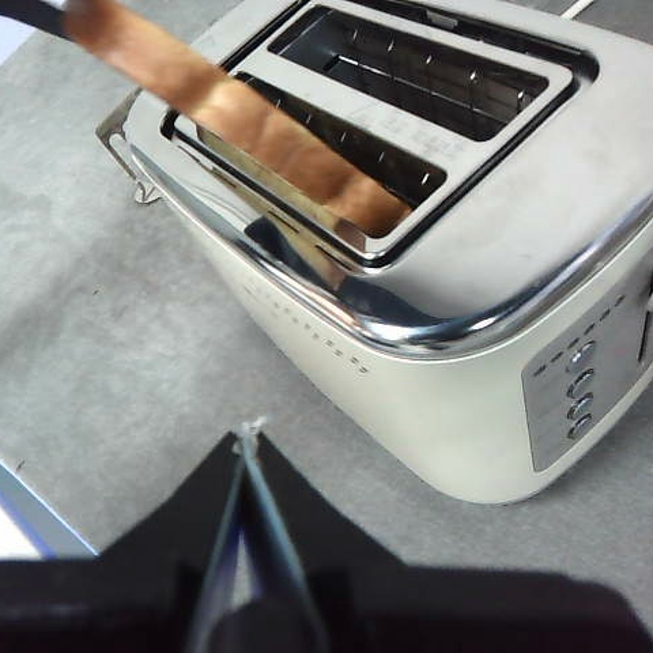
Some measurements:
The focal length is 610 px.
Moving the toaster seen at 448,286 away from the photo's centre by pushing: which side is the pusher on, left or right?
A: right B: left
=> B: left
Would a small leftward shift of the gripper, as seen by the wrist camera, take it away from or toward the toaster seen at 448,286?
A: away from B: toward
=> A: away from
